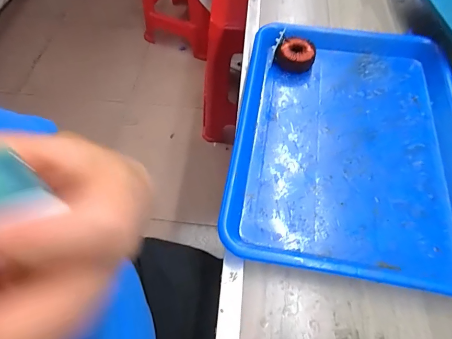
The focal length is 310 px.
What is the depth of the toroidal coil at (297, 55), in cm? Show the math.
Edge pixels: (274, 56), (315, 55)
Physical size ≈ 5.6 cm
Size in pixels = √((315 - 274)² + (56 - 55)²) = 41 px
Depth = focal length × physical size / size in pixels = 310 × 5.6 / 41 = 42.3 cm
